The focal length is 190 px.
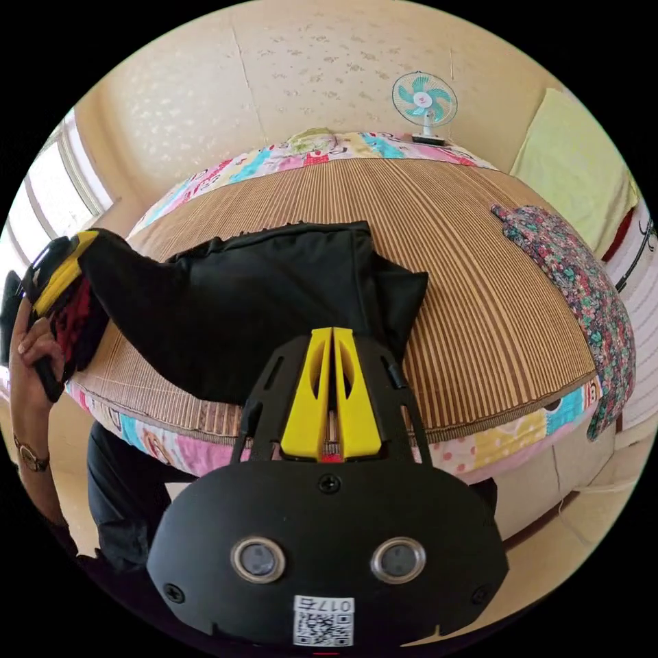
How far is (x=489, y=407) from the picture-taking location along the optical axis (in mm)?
168

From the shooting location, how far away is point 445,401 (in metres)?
0.181

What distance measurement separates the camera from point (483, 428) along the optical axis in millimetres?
162

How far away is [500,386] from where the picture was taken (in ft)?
0.575
